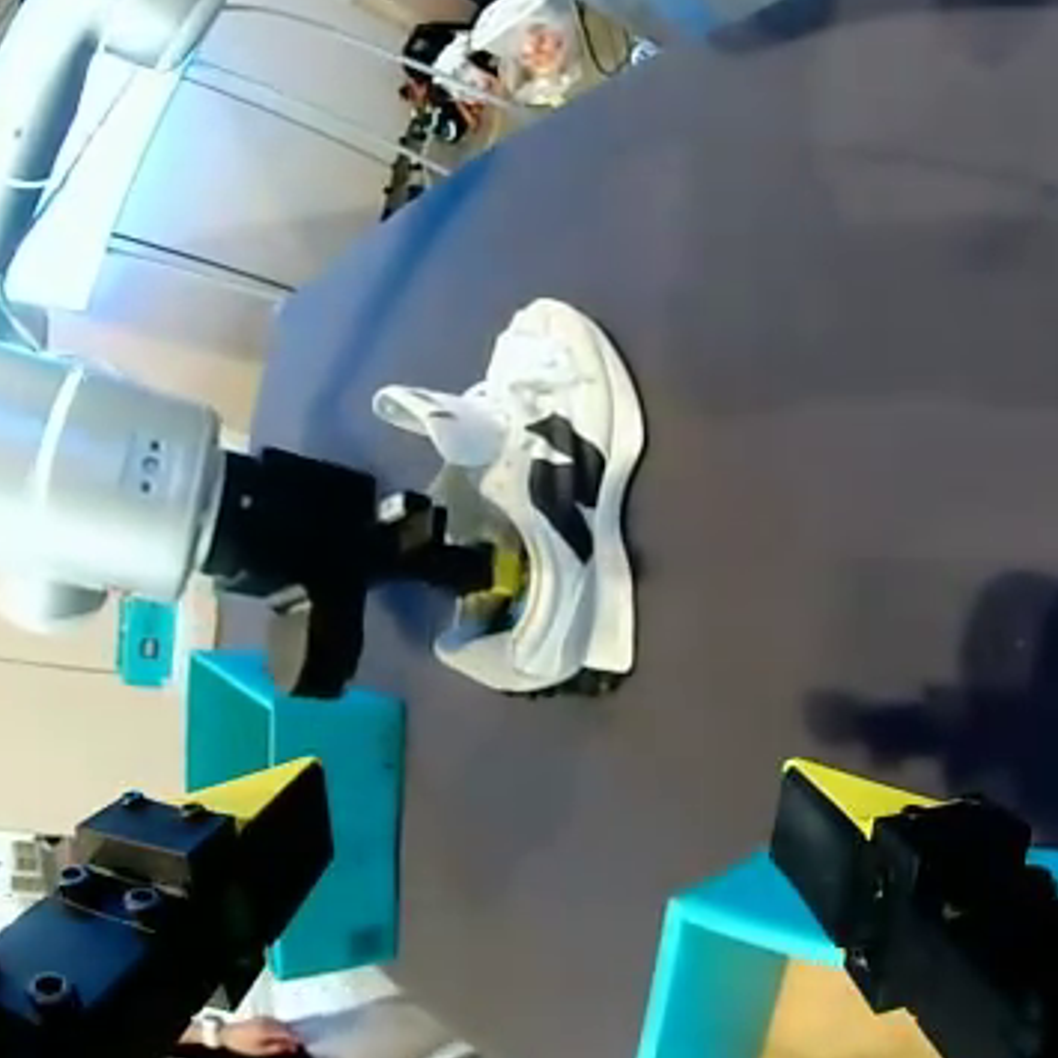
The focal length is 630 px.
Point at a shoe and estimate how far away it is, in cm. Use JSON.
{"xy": [543, 445], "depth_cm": 40.1}
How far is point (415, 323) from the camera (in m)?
0.696
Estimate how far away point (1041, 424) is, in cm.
24.9
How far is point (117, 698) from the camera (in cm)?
201.1
